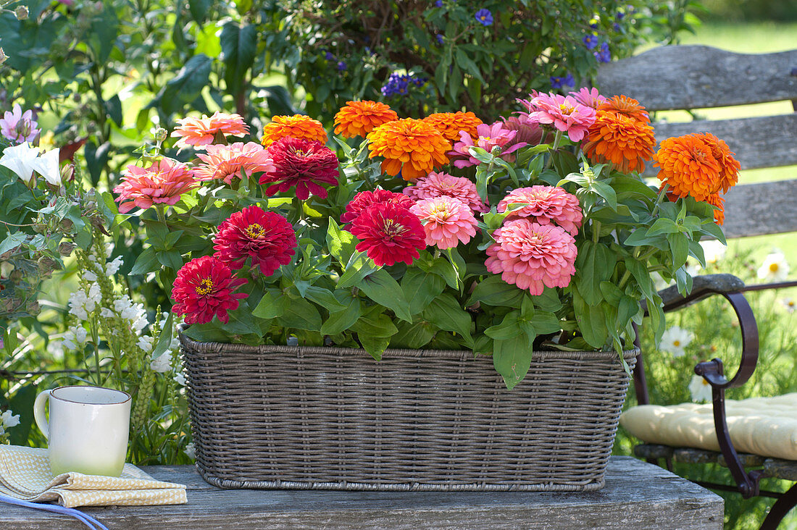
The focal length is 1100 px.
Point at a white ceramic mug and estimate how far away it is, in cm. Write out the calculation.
Position in the image: (85, 428)
Edges: (44, 392), (124, 464)
Apparent size = √((124 - 44)² + (464 - 392)²) = 108 px
True size ≈ 10.5 cm
Depth = focal length × true size / apparent size = 1100 × 10.5 / 108 = 106.9 cm
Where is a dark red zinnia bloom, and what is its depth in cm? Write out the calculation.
Position in the image: (256, 240)
Edges: (215, 238), (295, 242)
Apparent size = √((295 - 215)² + (242 - 238)²) = 80 px
True size ≈ 7.3 cm
Depth = focal length × true size / apparent size = 1100 × 7.3 / 80 = 100.4 cm
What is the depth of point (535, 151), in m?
1.126
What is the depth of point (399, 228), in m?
0.990
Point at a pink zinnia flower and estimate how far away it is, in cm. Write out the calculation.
Position in the image: (532, 255)
Edges: (487, 247), (574, 263)
Apparent size = √((574 - 487)² + (263 - 247)²) = 88 px
True size ≈ 8.2 cm
Depth = focal length × true size / apparent size = 1100 × 8.2 / 88 = 102.5 cm
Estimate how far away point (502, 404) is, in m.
1.114
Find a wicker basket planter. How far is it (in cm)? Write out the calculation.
Position in the image: (400, 418)
Edges: (193, 412), (616, 421)
Apparent size = √((616 - 193)² + (421 - 412)²) = 423 px
True size ≈ 43.1 cm
Depth = focal length × true size / apparent size = 1100 × 43.1 / 423 = 112.1 cm
